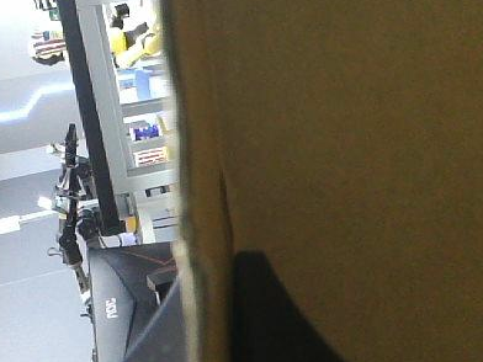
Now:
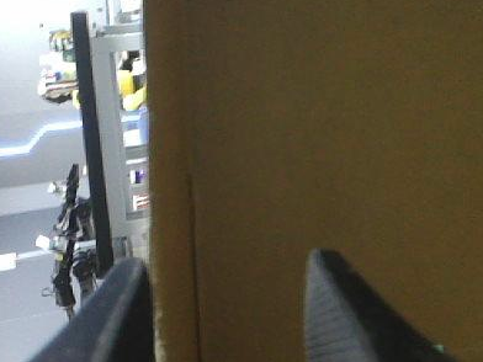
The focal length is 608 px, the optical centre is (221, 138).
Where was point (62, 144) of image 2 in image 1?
[58, 107]
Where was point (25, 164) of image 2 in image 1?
[23, 128]
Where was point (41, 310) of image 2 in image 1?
[48, 270]
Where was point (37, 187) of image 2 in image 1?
[37, 150]
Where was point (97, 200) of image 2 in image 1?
[97, 158]
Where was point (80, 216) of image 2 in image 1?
[81, 175]
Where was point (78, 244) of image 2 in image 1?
[81, 203]
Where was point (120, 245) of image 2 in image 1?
[123, 202]
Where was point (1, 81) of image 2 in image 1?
out of view
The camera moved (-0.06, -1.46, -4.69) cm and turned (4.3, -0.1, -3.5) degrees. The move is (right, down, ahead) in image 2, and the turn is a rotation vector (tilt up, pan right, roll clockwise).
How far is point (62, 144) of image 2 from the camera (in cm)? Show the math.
In image 1: (58, 107)
Lens distortion: small
With the camera's turn undone = (58, 107) rotated by (-4.3, 0.1, 3.5) degrees = (60, 143)
Shift in x = 60 - 62 = -2 px, too small to triangulate
Depth ≈ 544.1 cm
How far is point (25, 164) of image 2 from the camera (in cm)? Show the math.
In image 1: (23, 128)
Lens distortion: small
With the camera's turn undone = (23, 128) rotated by (-4.3, 0.1, 3.5) degrees = (24, 162)
Shift in y = 162 - 164 = -2 px, too small to triangulate
Depth ≈ 541.5 cm
